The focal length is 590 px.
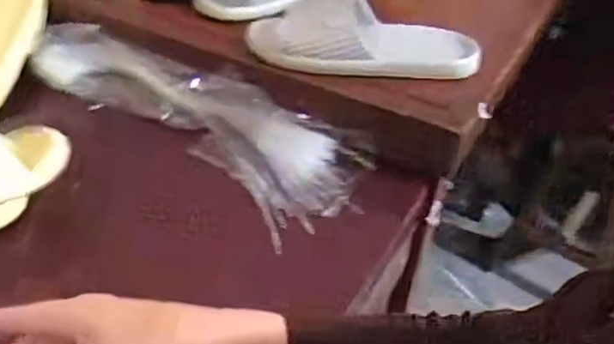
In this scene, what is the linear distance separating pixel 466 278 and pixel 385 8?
2.776 feet

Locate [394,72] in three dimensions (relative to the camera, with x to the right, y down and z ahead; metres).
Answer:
(0.098, -0.111, 0.673)

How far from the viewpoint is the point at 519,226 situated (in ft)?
5.468

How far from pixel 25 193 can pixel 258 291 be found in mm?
261

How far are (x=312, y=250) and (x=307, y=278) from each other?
3.4cm

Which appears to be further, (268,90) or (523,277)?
(523,277)

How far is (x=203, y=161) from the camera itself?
0.654 meters

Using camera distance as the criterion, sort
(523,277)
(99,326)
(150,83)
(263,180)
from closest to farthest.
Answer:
(99,326), (263,180), (150,83), (523,277)

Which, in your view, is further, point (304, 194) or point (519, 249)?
point (519, 249)

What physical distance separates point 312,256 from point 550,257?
1.182 m

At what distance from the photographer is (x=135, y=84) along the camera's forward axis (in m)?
0.738

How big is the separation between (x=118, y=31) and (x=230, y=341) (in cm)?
51.4

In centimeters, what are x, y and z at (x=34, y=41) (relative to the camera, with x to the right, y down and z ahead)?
(-34.2, -16.3, 75.1)

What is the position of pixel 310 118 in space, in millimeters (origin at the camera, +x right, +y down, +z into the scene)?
(4, -58, 660)

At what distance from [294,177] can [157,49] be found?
24.1cm

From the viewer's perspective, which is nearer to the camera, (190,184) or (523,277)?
(190,184)

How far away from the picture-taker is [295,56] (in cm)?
66.8

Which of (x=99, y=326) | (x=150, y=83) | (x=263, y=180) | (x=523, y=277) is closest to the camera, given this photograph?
(x=99, y=326)

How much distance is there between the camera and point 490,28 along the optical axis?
3.853 feet

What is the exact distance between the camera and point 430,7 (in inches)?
42.47

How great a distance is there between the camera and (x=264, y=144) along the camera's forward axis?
0.656 meters

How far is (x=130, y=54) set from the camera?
0.740 meters

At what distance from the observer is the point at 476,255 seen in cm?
163.8
